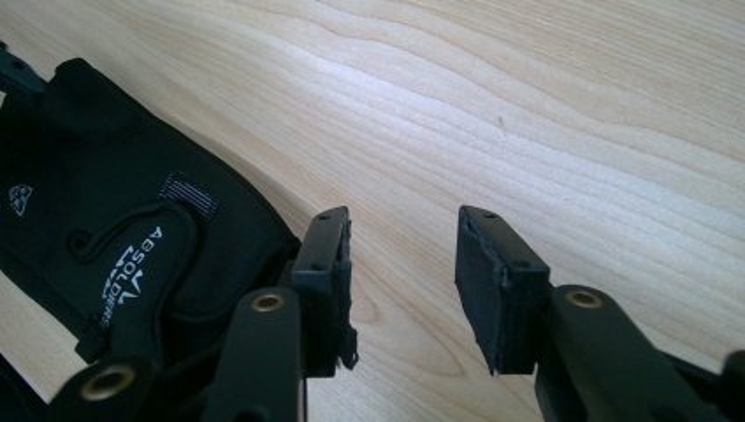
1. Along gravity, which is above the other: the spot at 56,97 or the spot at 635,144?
spot at 56,97
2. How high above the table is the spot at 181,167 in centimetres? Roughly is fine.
3
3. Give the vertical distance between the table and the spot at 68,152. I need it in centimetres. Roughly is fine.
3
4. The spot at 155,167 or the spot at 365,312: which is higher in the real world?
spot at 155,167
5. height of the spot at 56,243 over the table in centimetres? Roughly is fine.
3
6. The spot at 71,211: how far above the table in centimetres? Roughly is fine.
3
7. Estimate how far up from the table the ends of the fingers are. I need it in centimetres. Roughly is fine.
5
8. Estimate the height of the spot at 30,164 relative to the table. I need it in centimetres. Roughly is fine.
3
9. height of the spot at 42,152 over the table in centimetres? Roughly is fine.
3
